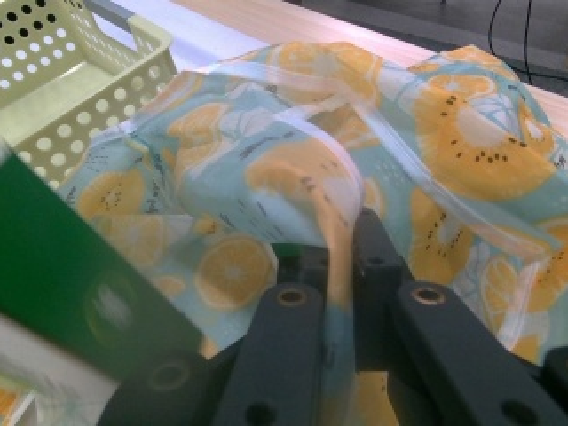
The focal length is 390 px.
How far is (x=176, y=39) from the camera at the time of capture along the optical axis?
0.44 m

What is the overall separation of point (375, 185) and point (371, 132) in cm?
2.4

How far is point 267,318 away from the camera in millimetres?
65

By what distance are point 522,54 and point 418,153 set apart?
4.839 ft

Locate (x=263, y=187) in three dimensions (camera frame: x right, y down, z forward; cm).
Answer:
(-0.6, -0.7, 10.9)

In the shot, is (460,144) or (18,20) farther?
(18,20)

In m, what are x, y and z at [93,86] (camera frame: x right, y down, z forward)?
(-0.196, -0.131, 0.404)

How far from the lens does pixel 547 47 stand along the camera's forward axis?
129.9cm

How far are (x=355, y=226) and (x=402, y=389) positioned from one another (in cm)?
4.0

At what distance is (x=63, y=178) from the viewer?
0.913ft

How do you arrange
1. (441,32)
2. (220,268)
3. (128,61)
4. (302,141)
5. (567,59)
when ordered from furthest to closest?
(441,32)
(567,59)
(128,61)
(220,268)
(302,141)

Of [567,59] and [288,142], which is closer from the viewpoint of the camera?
[288,142]

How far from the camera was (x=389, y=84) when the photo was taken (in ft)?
0.55

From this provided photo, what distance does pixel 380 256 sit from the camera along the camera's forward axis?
0.08m

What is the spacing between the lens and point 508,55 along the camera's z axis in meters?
1.31

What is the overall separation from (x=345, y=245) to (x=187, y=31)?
16.95 inches

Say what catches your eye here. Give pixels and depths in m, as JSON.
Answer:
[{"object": "bag", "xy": [334, 220], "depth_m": 0.094}]

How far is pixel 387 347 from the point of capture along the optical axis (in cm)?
7.7
